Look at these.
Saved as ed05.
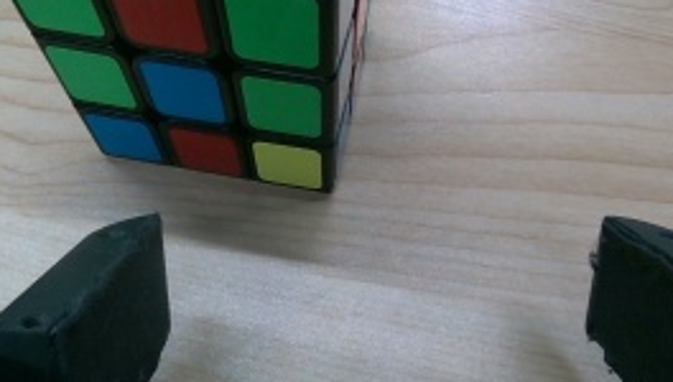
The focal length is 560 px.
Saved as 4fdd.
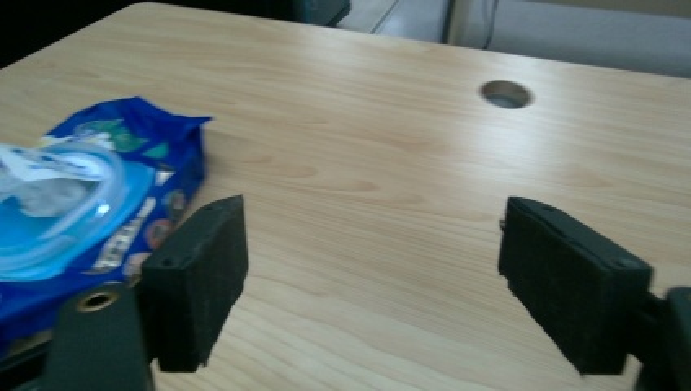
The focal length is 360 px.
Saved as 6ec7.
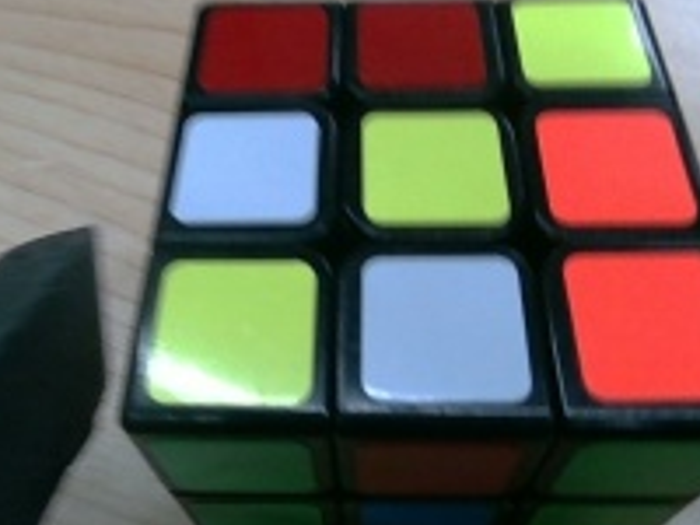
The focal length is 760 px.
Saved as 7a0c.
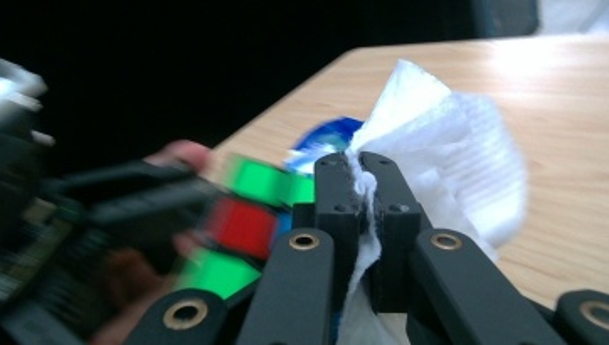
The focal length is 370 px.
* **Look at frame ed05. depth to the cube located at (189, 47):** 0.09 m
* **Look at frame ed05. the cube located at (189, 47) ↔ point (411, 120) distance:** 0.06 m
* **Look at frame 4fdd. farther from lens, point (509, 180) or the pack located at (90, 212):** point (509, 180)
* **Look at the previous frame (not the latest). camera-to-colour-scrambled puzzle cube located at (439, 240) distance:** 0.07 m
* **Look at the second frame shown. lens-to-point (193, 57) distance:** 0.42 m
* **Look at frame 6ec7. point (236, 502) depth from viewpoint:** 0.07 m
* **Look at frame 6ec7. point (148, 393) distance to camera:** 0.06 m
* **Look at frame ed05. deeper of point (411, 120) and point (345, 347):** point (411, 120)
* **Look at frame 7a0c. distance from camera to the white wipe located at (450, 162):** 0.13 m
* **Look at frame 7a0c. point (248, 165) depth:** 0.13 m
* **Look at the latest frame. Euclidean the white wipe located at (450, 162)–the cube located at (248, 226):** 0.08 m
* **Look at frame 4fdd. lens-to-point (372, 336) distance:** 0.20 m
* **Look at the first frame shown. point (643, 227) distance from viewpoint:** 0.08 m
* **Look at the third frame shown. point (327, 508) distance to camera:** 0.08 m
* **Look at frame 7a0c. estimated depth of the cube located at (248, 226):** 0.12 m
